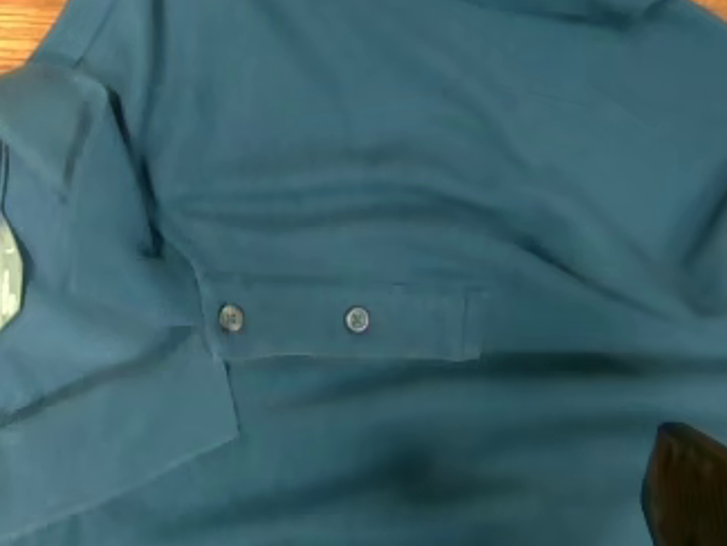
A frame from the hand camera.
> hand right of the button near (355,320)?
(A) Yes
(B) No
B
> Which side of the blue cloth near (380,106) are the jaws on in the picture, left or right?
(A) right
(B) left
B
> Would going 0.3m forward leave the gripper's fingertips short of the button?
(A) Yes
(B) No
B
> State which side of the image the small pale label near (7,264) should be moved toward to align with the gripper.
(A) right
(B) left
A
